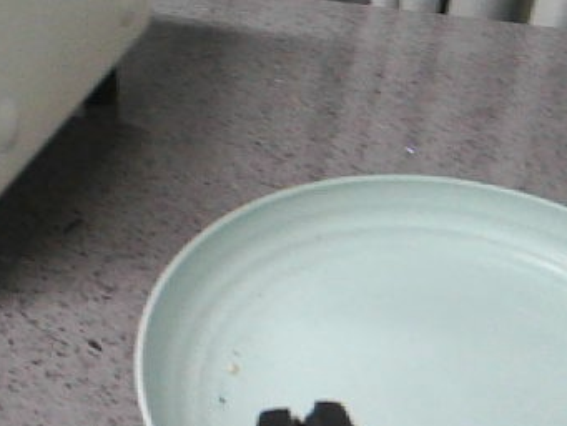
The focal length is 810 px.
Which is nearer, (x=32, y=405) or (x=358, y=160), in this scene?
(x=32, y=405)

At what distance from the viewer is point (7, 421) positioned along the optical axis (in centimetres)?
25.5

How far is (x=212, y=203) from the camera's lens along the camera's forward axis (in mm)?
360

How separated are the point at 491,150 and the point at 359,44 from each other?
5.42 inches

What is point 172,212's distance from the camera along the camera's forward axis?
354mm

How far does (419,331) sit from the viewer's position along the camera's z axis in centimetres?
29.4

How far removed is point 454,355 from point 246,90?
0.725 ft

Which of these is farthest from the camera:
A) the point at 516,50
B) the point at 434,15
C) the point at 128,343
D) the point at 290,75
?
the point at 434,15

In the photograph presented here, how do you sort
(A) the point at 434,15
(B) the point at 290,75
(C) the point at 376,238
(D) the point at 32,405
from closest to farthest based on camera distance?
(D) the point at 32,405 < (C) the point at 376,238 < (B) the point at 290,75 < (A) the point at 434,15

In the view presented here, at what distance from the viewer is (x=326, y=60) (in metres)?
0.49

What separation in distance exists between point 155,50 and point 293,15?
0.346 feet

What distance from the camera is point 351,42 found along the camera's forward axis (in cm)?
51.4

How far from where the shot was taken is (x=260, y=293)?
0.998ft

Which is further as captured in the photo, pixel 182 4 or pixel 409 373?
pixel 182 4

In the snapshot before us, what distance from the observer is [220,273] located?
0.977 feet

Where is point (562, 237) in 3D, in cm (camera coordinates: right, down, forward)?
(11.0, 1.0, 31.9)

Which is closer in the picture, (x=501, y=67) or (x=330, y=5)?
(x=501, y=67)

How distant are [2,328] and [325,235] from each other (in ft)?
0.41

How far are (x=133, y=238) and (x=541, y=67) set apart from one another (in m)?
0.29

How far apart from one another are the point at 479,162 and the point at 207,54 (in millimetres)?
181

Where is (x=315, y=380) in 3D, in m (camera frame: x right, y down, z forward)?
(0.011, 0.056, 0.272)

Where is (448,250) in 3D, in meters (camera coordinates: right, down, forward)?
(0.067, 0.015, 0.329)

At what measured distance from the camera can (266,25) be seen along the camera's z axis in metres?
0.53
